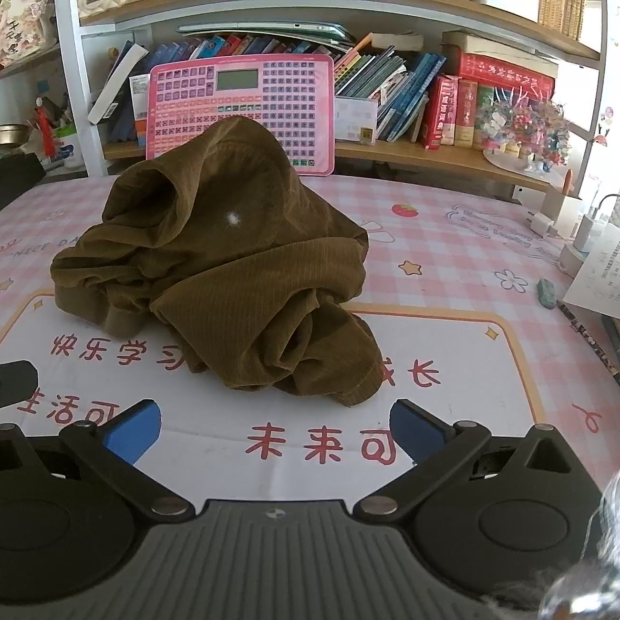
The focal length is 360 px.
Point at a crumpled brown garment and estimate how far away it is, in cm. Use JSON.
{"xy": [233, 282], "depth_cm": 22.5}
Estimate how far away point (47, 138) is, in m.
0.579
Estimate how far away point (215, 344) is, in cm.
22.0
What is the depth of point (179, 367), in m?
0.266
